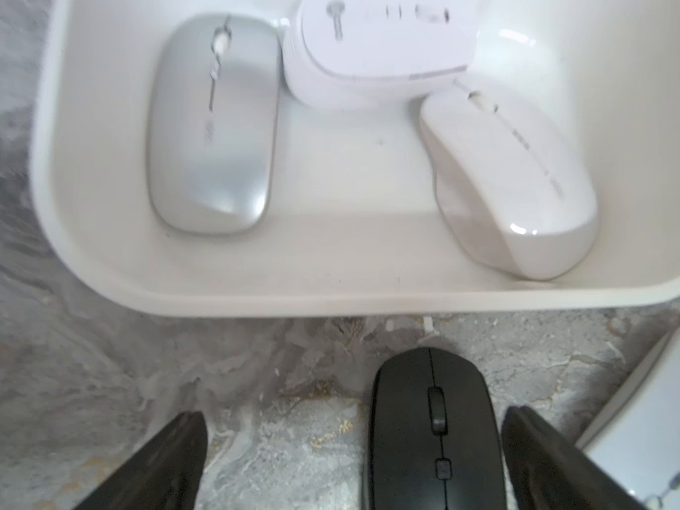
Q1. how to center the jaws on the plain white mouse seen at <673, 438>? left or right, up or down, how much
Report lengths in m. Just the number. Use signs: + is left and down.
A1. -0.139, 0.052

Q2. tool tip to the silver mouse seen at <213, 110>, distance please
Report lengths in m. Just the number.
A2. 0.132

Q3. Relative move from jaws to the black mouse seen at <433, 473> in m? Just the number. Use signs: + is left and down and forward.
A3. -0.031, 0.049, 0.013

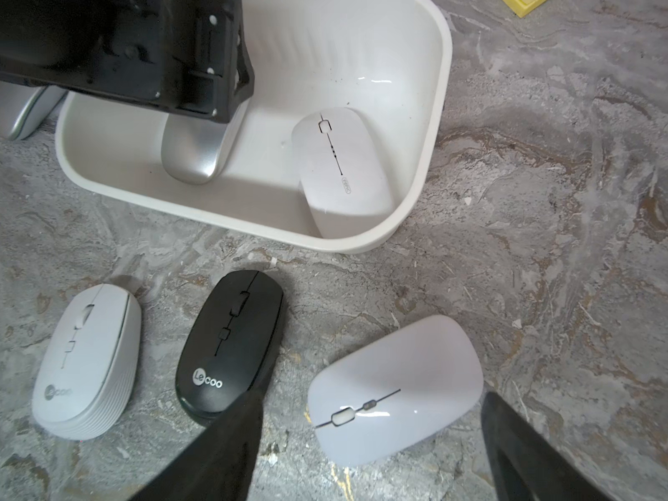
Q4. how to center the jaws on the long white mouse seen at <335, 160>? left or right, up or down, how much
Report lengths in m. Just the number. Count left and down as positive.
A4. 0.027, -0.050

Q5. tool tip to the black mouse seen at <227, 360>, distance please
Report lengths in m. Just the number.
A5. 0.123

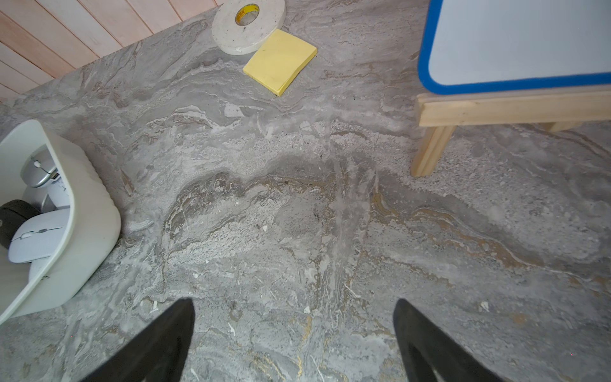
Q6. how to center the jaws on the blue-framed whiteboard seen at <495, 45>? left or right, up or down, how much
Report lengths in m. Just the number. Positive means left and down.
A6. -0.112, -0.101

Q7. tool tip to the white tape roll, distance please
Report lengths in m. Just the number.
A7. 0.375

